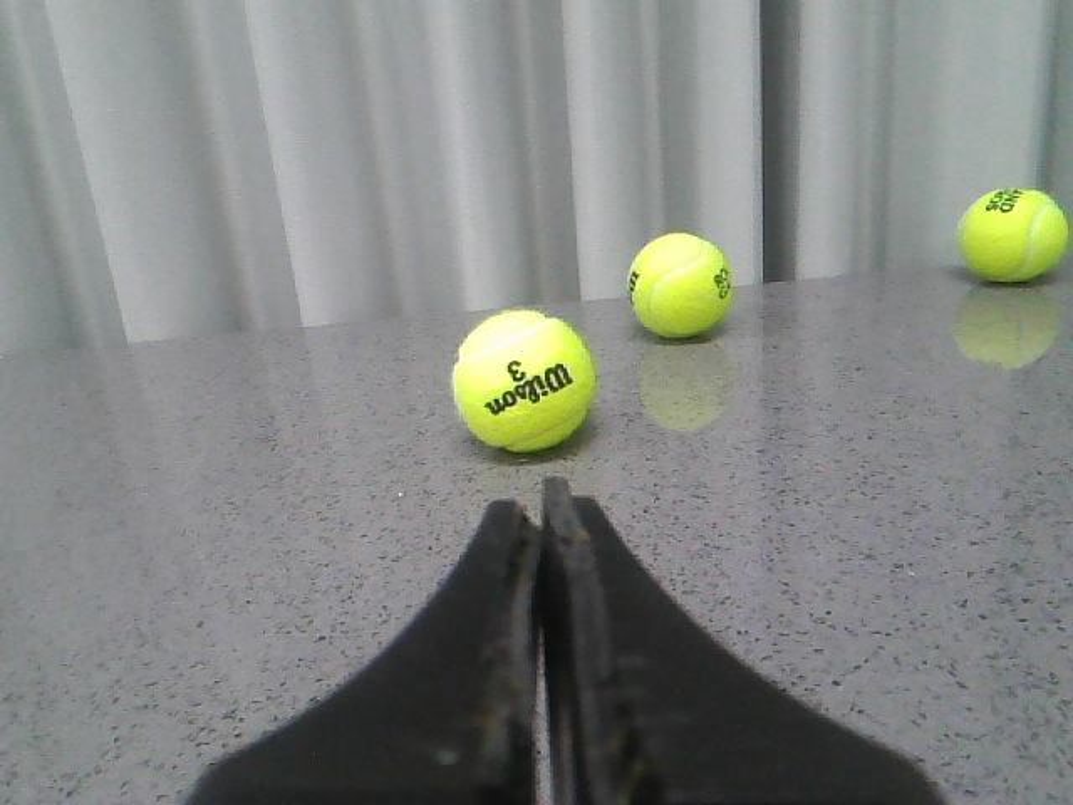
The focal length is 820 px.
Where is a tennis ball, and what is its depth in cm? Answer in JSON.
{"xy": [523, 378], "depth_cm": 36.7}
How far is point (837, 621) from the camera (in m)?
0.259
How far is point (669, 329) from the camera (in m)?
0.533
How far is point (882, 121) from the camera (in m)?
0.655
